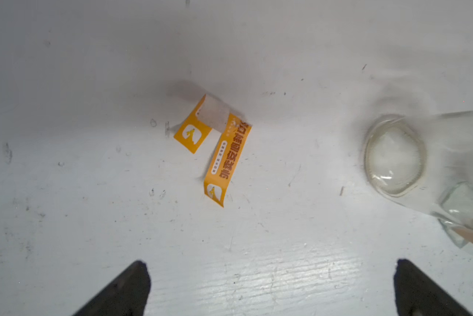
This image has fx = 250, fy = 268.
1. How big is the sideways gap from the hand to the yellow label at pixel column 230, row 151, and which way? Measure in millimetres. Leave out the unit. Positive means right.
-31
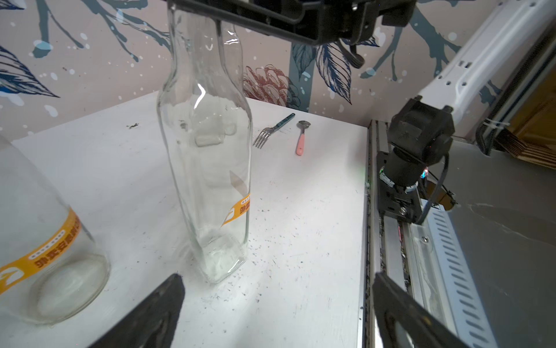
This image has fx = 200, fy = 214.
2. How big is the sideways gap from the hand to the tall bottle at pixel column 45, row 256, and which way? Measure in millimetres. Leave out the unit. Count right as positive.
-189
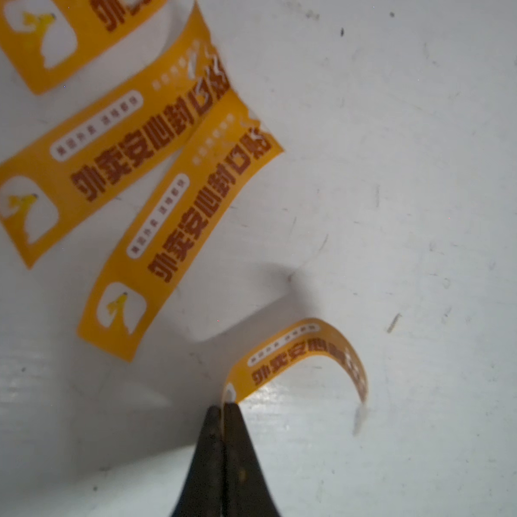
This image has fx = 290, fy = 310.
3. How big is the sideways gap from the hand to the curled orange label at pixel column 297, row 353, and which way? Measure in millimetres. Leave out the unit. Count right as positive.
27
